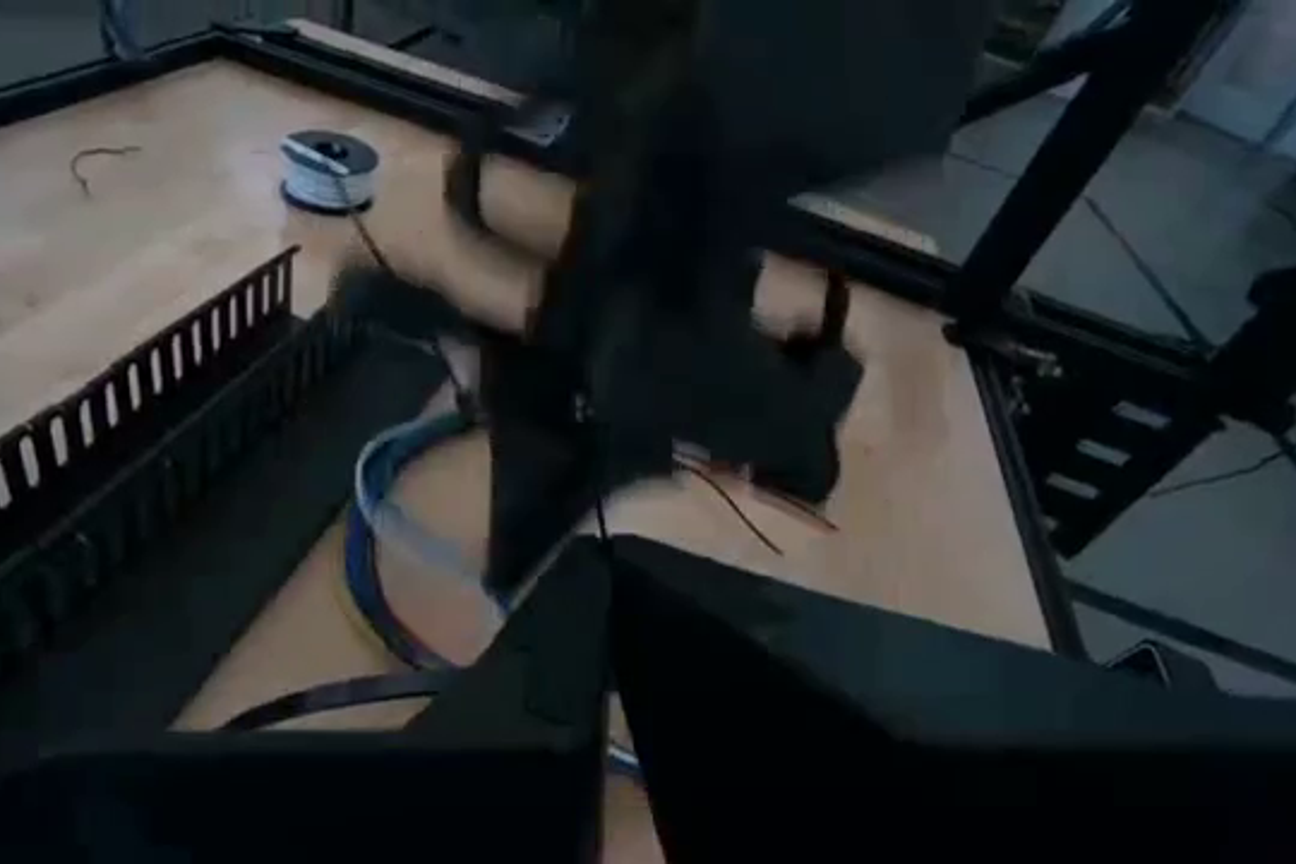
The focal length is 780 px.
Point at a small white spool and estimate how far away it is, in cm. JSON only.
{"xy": [332, 159], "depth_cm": 53.8}
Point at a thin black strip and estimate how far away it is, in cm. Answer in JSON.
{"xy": [1143, 615], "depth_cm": 172.8}
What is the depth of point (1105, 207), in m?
3.170
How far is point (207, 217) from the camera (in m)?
0.504
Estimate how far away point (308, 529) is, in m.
0.329
